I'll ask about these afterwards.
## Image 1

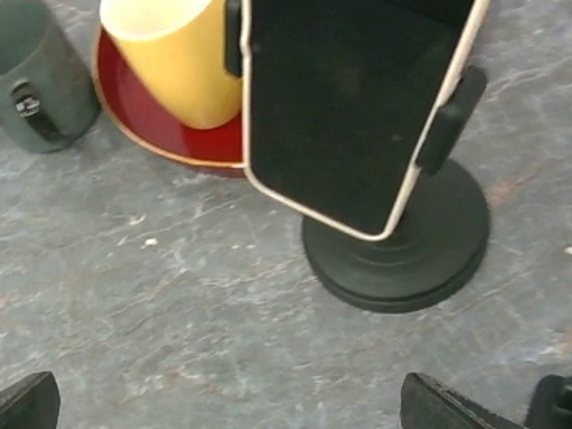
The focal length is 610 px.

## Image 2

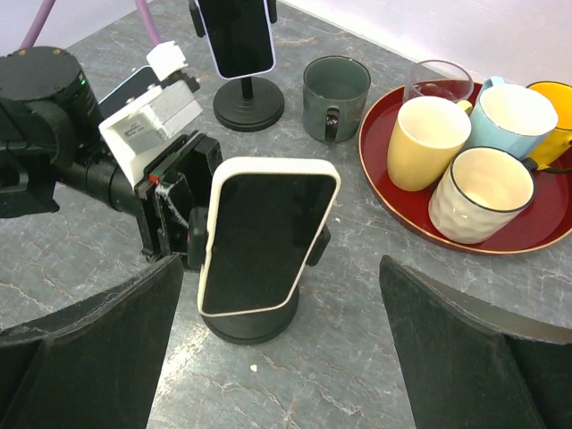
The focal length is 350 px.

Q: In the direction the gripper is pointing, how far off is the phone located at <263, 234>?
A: 2.3 in
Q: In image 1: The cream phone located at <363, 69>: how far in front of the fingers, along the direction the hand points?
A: 4.2 in
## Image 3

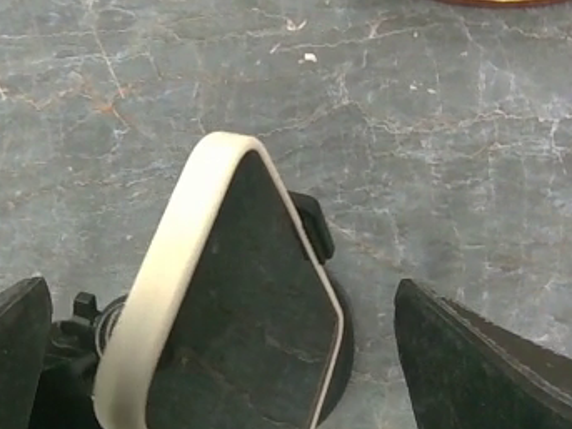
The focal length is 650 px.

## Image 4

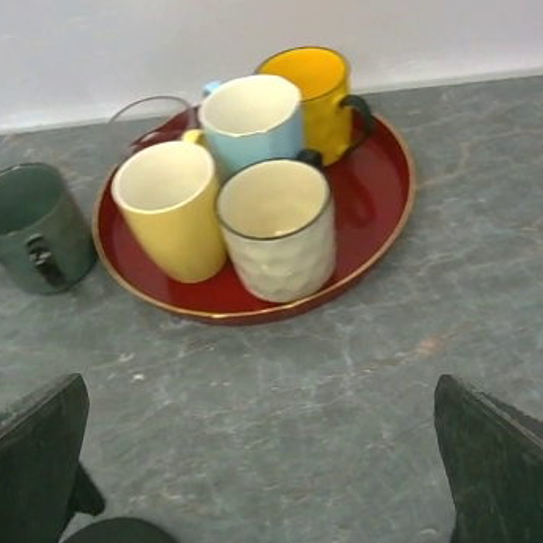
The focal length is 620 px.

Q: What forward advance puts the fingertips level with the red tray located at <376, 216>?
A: 13.3 in
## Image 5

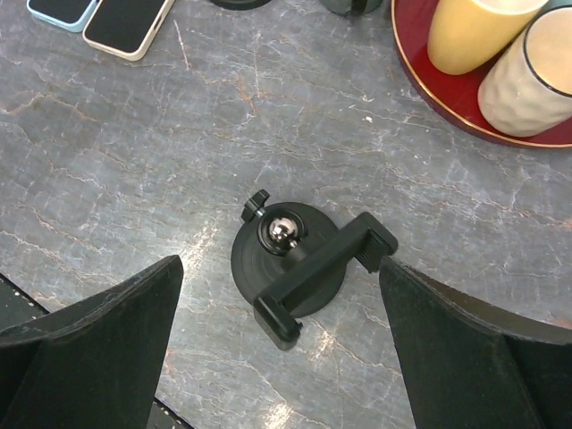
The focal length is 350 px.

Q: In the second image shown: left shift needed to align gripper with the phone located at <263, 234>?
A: Yes
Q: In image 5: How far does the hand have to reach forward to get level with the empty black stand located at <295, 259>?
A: 0.4 in
